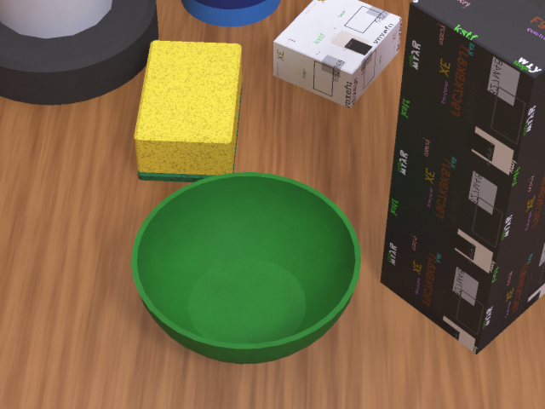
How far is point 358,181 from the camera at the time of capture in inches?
29.98

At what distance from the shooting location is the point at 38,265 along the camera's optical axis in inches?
28.25

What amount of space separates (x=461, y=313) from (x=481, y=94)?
0.487ft

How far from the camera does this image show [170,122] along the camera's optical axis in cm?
74.2

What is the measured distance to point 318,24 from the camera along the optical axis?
0.812m

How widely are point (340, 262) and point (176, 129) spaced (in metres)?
0.129

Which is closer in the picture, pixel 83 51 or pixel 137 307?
pixel 137 307

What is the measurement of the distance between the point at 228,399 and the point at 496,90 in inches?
8.56

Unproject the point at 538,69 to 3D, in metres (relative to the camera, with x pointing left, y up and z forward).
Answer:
(-0.111, 0.056, 0.534)

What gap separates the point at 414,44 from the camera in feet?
1.894

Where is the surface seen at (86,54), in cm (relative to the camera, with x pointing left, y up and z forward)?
(11.4, 9.1, 78.4)

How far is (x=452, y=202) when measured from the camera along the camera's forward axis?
620 mm

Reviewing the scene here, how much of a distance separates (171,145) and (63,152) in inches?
3.13

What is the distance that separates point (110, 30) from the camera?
79.9 cm

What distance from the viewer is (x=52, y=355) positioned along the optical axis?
2.219 feet

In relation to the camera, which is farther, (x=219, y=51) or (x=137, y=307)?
(x=219, y=51)

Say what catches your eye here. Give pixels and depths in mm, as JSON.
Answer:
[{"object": "bowl", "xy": [246, 266], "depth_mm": 712}]

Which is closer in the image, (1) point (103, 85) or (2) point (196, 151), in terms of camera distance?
(2) point (196, 151)
